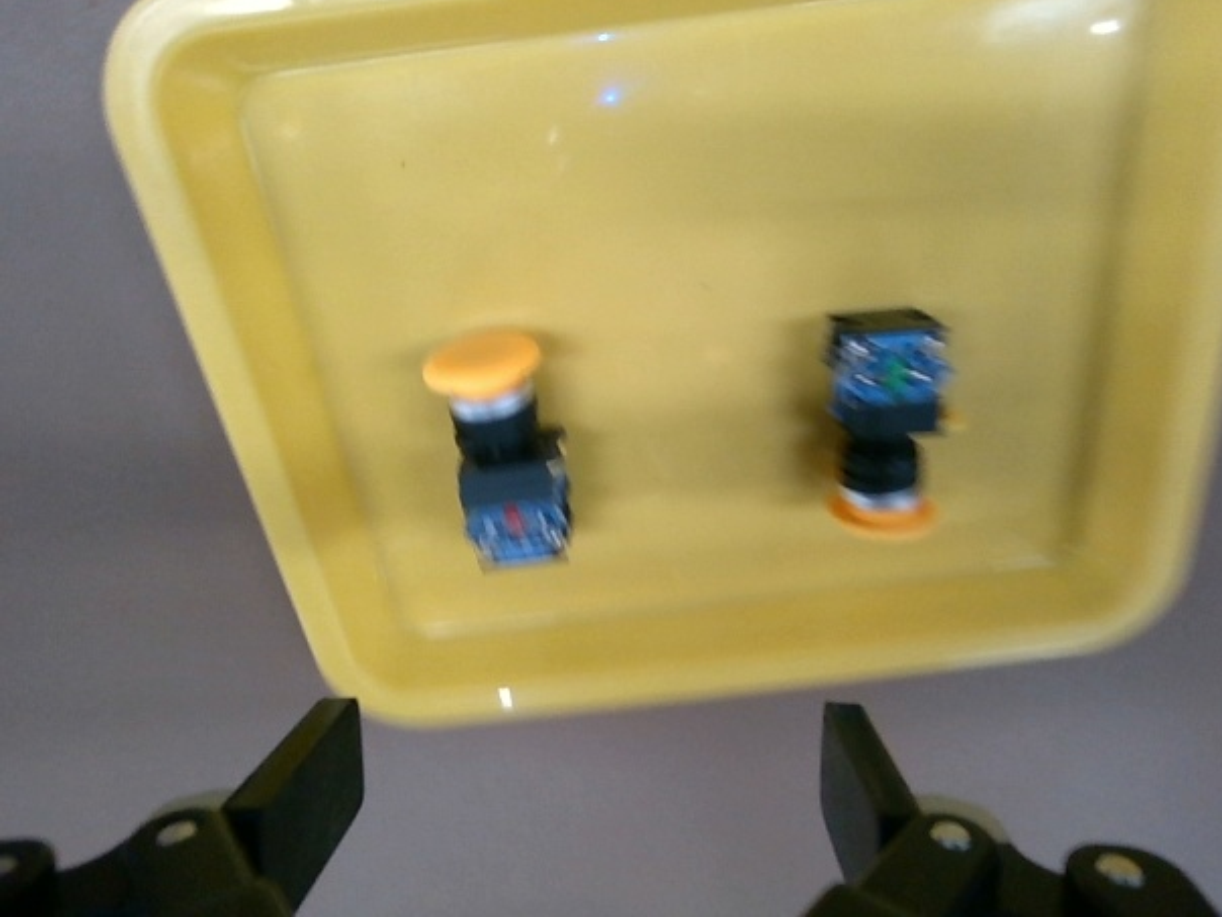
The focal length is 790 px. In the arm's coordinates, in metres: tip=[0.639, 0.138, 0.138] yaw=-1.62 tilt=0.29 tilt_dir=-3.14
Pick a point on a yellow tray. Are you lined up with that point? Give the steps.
Yellow tray: pixel (686, 209)
Going straight down, the gripper lands at: (612, 439)
Error right in the image ≈ 0.028 m
Error up in the image ≈ 0.085 m
Image right, in the arm's axes = (cos(yaw), sin(yaw)) = (cos(-1.62), sin(-1.62)) = (-0.049, -0.999)
Image up, in the arm's axes = (-sin(yaw), cos(yaw)) = (0.999, -0.049)
Move = error right · image right + error up · image up = 0.028 · (-0.049, -0.999) + 0.085 · (0.999, -0.049) = (0.084, -0.032) m
New position = tip + move = (0.639, 0.138) + (0.084, -0.032) = (0.723, 0.106) m
Length of the move = √(0.084² + (-0.032)²) = 0.090 m
Lined up (within 0.02 m)? 0.090 ≥ 0.02, so no
